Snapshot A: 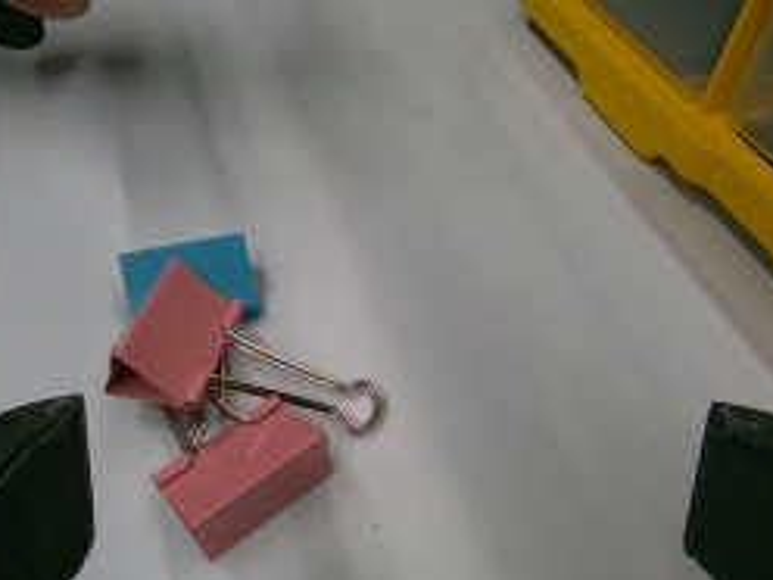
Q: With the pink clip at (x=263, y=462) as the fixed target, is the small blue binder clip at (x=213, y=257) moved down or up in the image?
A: Down.
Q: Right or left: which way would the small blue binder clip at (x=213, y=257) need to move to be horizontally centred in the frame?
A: Right.
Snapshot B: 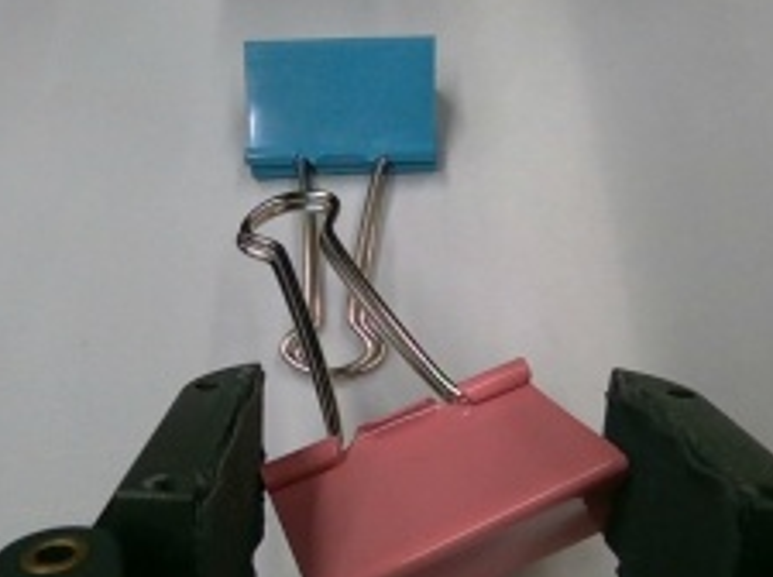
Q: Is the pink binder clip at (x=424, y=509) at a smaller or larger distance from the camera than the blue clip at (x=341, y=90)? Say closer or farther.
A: Closer.
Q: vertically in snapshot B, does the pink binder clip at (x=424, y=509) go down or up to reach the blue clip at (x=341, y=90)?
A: Up.
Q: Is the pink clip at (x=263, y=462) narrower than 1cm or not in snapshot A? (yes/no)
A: No.
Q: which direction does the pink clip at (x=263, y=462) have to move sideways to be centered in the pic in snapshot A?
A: Right.
